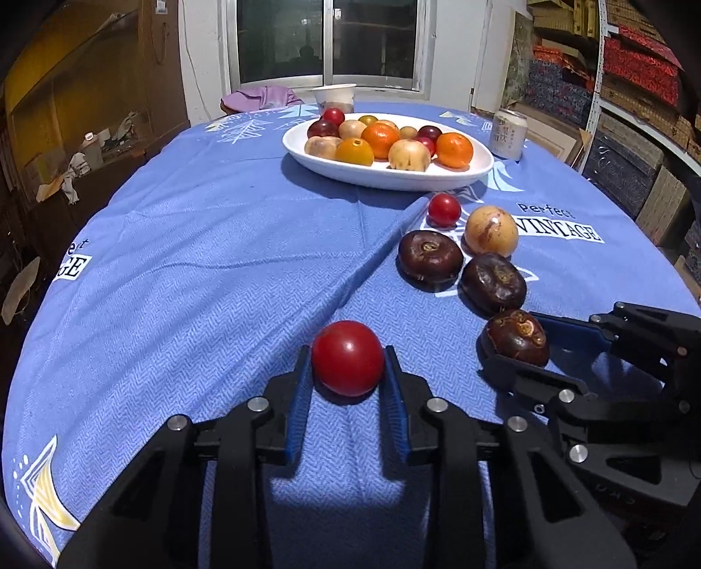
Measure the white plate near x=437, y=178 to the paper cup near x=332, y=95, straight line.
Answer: 27.7 cm
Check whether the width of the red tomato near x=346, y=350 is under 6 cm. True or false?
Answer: true
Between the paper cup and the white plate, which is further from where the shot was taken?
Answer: the paper cup
